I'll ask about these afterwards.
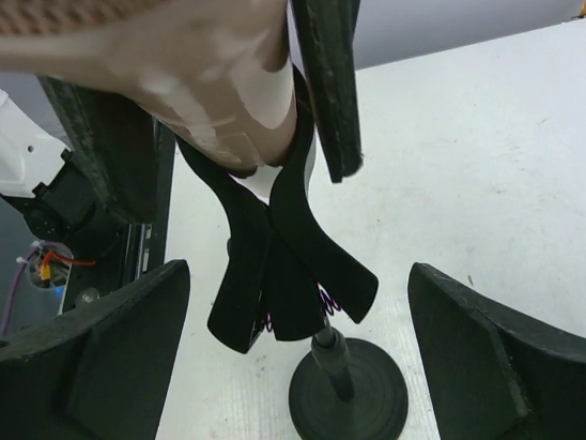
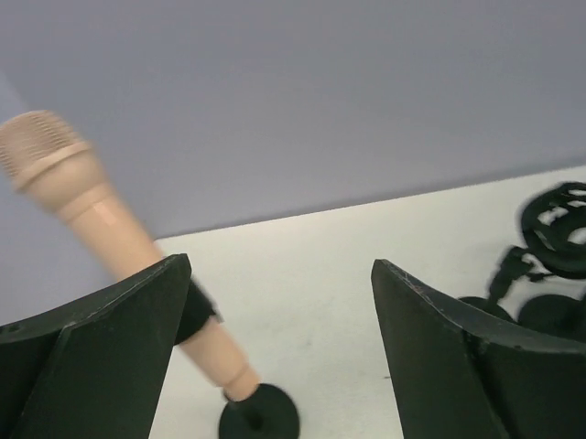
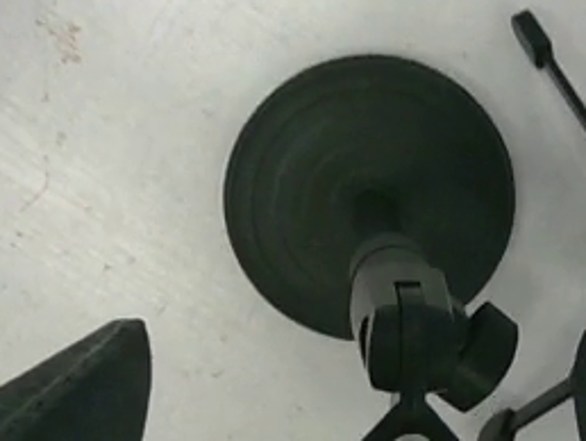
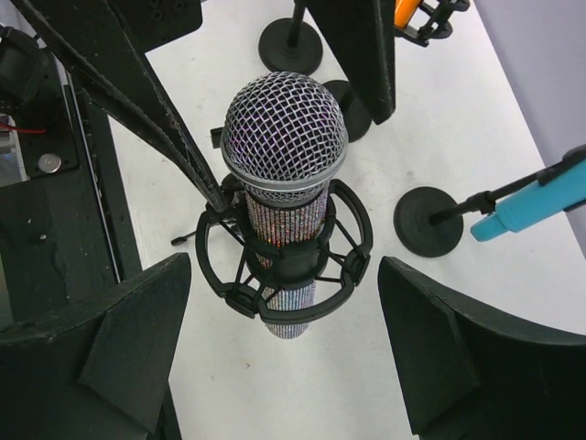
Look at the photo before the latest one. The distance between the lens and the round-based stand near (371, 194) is 34cm.
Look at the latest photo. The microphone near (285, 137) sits 13cm from the camera.
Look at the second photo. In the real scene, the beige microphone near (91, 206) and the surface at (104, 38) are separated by 38cm, point to point.
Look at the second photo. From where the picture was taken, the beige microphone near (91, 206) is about 21cm away.
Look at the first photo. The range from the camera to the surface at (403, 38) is 70cm.
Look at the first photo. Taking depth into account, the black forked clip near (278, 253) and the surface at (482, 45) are 67cm apart.
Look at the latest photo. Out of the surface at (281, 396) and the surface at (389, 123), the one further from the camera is the surface at (389, 123).
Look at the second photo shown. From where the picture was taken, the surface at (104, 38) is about 48cm away.
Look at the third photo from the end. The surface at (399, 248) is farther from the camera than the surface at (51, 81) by 15cm.
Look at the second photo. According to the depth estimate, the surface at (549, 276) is 57cm from the camera.
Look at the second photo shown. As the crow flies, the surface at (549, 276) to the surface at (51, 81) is 81cm.
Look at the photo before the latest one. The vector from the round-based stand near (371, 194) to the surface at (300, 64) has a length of 6cm.
